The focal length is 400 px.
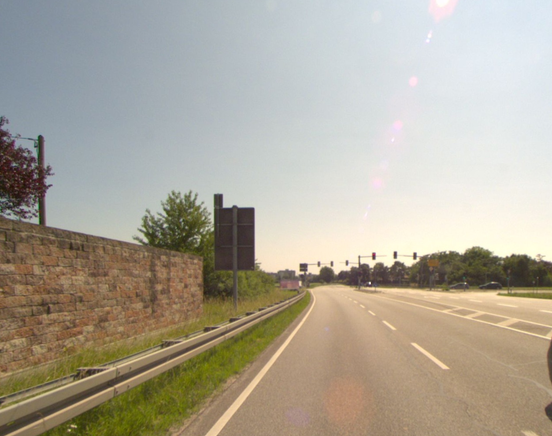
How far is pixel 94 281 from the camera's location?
8.28 metres

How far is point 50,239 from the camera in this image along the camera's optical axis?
7.16 metres

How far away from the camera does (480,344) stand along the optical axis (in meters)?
9.25

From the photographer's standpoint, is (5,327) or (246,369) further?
(246,369)

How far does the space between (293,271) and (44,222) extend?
62.6m

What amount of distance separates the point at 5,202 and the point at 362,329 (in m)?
10.2

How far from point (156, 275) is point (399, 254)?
65715mm

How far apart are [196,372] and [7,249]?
3.11m

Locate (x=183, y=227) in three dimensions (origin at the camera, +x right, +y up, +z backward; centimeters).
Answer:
(-548, -73, -2697)

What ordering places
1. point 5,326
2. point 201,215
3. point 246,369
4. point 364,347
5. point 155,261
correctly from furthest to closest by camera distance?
1. point 201,215
2. point 155,261
3. point 364,347
4. point 246,369
5. point 5,326

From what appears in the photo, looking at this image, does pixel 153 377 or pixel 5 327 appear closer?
pixel 153 377

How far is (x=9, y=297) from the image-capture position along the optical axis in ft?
20.3

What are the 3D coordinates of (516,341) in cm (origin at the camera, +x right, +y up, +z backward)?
(641, -322, -941)

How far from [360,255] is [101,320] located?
6784 centimetres

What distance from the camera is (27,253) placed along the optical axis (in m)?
6.63

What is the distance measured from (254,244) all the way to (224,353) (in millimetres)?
10770

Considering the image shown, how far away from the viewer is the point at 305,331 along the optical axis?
43.3 feet

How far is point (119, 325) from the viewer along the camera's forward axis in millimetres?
8996

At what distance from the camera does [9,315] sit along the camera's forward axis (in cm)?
613

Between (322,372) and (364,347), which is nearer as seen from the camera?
(322,372)

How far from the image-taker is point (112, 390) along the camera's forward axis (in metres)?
4.00

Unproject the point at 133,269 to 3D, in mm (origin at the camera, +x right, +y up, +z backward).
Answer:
(-3144, -1232, -9771)

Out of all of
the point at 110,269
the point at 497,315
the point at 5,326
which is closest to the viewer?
the point at 5,326
